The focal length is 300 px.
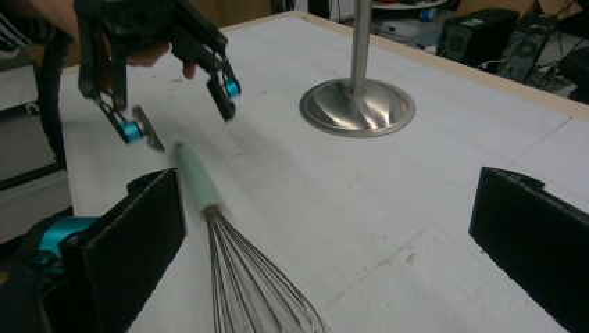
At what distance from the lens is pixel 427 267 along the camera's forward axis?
21.8 cm

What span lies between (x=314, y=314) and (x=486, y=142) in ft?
0.851

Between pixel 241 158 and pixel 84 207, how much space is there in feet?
0.512

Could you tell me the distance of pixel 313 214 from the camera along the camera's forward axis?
26.3 cm

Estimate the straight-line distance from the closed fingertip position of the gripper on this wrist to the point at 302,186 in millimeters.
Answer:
177

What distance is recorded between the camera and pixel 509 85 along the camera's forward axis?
1.400ft

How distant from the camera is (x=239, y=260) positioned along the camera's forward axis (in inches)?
9.14

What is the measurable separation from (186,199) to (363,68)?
0.247 metres

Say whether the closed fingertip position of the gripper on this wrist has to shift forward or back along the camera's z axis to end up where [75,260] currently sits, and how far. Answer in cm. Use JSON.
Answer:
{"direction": "back", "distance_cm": 6.0}

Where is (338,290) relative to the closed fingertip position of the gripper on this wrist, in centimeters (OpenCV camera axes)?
(2.2, 8.0, 9.7)

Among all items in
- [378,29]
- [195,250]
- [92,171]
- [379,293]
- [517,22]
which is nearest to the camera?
[379,293]

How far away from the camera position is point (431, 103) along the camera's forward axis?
1.272 ft

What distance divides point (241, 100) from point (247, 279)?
0.271 metres

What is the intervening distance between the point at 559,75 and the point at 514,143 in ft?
6.139

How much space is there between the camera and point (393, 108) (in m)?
0.372

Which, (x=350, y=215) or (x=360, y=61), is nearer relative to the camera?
(x=350, y=215)

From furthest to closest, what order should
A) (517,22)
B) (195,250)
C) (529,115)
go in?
(517,22), (529,115), (195,250)

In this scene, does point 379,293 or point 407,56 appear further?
point 407,56

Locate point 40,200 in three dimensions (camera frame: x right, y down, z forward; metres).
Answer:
(-1.002, 0.137, 1.185)

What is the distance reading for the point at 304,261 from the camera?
22.9 centimetres

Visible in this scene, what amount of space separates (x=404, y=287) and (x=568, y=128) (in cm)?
28.5

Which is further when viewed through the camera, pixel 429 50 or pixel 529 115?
pixel 429 50

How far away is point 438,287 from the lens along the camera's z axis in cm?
20.6

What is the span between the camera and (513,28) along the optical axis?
5.188 feet

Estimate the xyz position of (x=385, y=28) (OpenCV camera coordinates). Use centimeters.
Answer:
(78.1, -117.8, 257.0)

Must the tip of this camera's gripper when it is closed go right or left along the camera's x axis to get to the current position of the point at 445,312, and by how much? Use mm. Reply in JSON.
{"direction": "right", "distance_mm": 89}

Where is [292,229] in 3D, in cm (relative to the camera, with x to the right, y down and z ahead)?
(-0.1, 5.3, 25.1)
